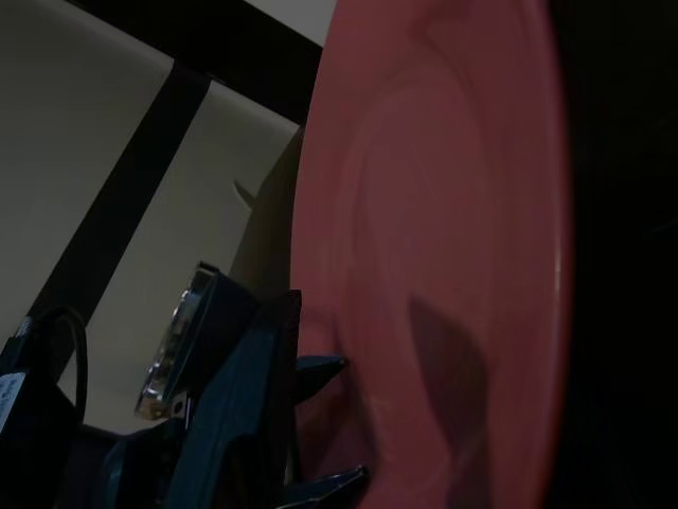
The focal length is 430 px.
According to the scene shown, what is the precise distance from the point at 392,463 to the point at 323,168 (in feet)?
0.484

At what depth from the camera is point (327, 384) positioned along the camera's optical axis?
19.4cm

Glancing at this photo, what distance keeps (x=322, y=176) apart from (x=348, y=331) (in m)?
0.085

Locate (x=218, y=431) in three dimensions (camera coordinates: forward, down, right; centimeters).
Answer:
(7.0, 3.0, -2.0)

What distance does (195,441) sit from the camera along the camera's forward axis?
0.071 m

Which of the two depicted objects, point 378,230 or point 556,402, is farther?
point 378,230

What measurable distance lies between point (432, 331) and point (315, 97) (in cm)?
14.7

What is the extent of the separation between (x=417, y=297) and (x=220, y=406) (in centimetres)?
7.8

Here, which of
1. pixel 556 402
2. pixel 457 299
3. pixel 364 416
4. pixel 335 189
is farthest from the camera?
pixel 335 189

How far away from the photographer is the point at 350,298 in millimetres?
197

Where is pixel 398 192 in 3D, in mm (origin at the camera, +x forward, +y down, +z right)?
(160, -20, 22)

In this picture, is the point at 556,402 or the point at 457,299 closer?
the point at 556,402

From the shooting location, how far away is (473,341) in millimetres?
100

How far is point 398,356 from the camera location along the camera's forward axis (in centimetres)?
14.4

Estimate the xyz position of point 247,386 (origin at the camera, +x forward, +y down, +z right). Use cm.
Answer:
(7.5, 2.4, -1.6)

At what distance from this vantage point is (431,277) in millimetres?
127

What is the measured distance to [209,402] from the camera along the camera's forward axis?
0.249 feet

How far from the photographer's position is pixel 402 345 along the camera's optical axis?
143 millimetres

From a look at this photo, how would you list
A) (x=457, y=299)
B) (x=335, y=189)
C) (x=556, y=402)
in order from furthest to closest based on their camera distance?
(x=335, y=189)
(x=457, y=299)
(x=556, y=402)

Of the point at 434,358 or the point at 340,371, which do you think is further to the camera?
the point at 340,371

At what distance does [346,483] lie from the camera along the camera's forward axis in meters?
0.147

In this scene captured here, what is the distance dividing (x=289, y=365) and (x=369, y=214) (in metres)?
0.116

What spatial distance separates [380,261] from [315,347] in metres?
0.066
